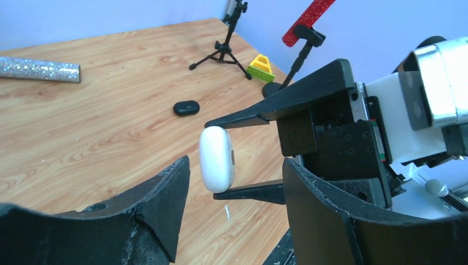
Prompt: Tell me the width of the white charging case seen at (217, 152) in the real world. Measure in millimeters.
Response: 27 mm

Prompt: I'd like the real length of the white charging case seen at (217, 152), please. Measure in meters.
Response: 0.050 m

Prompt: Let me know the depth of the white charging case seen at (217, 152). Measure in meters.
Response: 0.177 m

